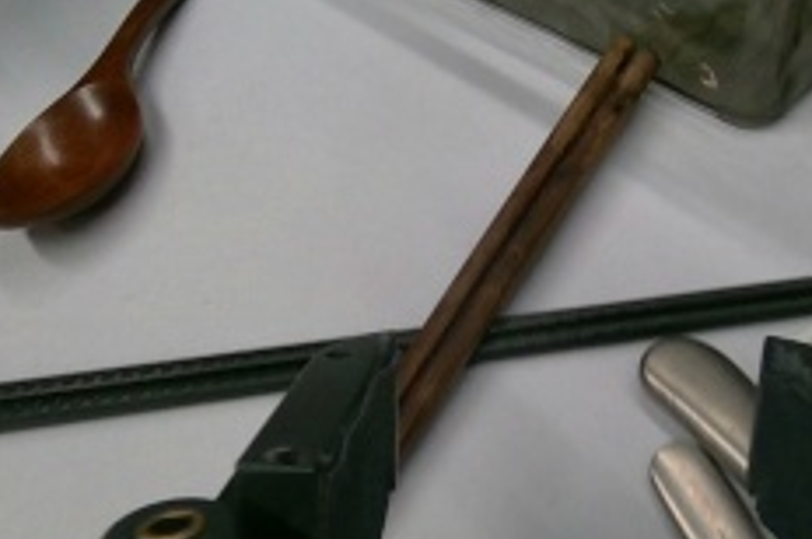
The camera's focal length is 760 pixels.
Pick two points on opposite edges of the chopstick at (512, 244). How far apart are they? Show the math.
Actual size ≈ 1.3 cm
Edges: (486, 227), (533, 258)
Size in pixels = √((533 - 486)² + (258 - 227)²) = 56 px
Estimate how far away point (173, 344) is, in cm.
18.7
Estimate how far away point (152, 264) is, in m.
0.204
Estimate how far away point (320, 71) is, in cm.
24.2
